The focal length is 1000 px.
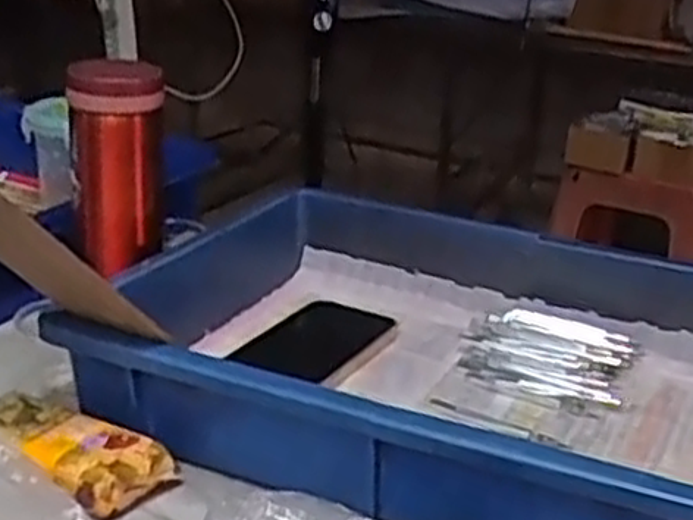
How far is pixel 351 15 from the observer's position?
6.716 ft

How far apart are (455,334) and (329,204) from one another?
14.8 centimetres

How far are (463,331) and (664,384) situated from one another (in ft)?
0.481

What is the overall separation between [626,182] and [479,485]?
4.303 ft

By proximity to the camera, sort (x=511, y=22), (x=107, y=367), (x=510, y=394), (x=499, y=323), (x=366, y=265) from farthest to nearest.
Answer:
(x=511, y=22)
(x=366, y=265)
(x=499, y=323)
(x=510, y=394)
(x=107, y=367)

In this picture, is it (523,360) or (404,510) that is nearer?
(404,510)

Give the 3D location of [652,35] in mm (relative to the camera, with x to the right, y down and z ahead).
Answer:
(568, -416, 1801)

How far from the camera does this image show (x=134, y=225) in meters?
0.691

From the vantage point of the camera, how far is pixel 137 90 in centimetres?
64.6

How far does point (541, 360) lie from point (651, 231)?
1.190m

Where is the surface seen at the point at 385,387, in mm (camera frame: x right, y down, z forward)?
(26, 83, 654)

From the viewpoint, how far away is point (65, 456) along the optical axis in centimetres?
52.9

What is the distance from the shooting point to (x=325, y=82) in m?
2.306

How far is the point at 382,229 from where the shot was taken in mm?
761

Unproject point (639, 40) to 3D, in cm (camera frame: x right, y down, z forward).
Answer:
(54.2, -40.7, 180.1)

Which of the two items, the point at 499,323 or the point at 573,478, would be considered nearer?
the point at 573,478

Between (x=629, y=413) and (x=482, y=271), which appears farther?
(x=482, y=271)

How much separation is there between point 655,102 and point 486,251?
46.84 inches

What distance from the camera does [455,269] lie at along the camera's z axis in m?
0.742

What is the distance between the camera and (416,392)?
65.3cm

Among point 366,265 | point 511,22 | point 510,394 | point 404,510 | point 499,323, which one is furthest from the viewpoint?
point 511,22

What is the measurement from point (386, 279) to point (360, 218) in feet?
0.170

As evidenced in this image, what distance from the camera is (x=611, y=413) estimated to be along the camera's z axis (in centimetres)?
61.0
